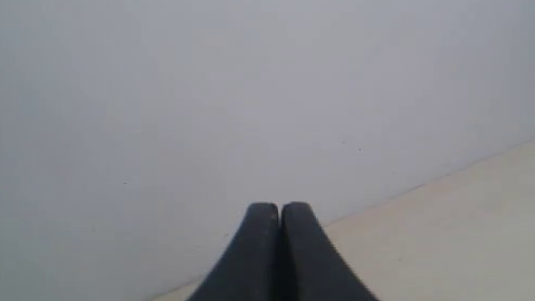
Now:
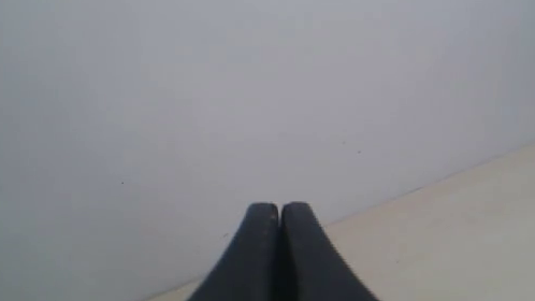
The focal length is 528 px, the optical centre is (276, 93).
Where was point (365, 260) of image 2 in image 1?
[366, 258]
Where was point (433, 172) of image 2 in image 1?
[433, 169]
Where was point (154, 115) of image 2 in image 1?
[153, 116]
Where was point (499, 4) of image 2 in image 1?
[497, 1]
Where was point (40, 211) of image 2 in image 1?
[40, 213]
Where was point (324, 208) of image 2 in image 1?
[325, 206]
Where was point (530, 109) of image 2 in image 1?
[529, 105]
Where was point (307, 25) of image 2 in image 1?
[306, 23]
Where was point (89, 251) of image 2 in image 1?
[90, 252]
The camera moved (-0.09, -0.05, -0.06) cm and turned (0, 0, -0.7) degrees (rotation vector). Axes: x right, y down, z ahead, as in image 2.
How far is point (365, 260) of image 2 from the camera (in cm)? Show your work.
In image 1: (366, 258)
Lens distortion: small
Without the rotation = (366, 258) rotated by (0, 0, 0.7) degrees = (364, 259)
Parallax in x = 364 - 365 = -1 px, too small to triangulate
Depth ~ 58.3 cm
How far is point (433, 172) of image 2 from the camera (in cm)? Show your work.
In image 1: (433, 169)
Lens distortion: small
Without the rotation = (433, 169) rotated by (0, 0, 0.7) degrees = (432, 171)
Parallax in x = 432 - 433 = -1 px, too small to triangulate
Depth ~ 67.2 cm
